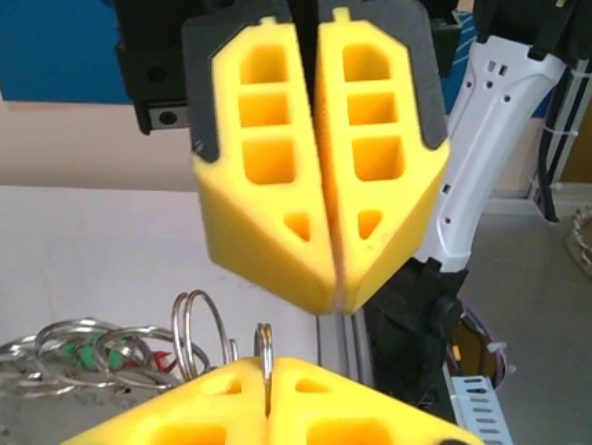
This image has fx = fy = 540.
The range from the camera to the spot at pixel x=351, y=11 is 12.4 cm.
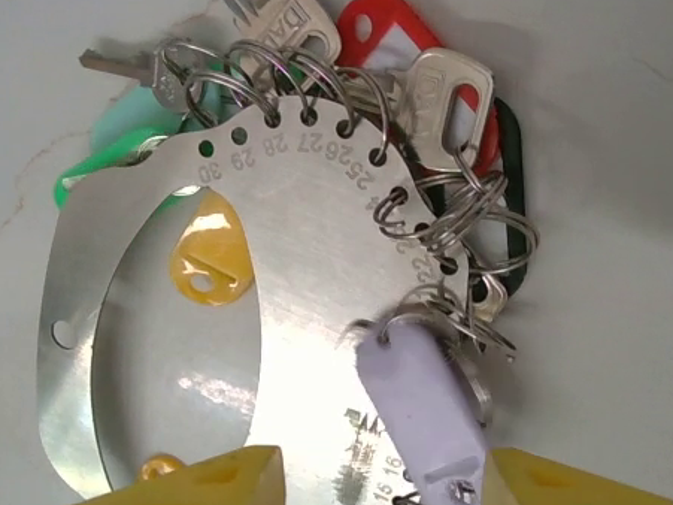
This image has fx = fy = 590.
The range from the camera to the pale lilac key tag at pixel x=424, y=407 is 13.3 cm.
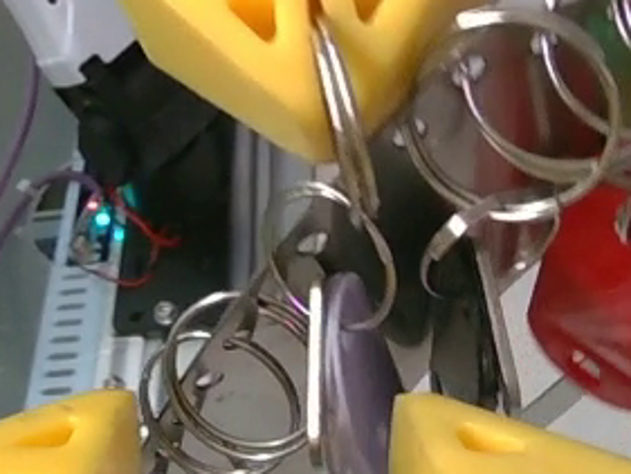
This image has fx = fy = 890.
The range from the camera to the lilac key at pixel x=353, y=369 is 10.8 cm.
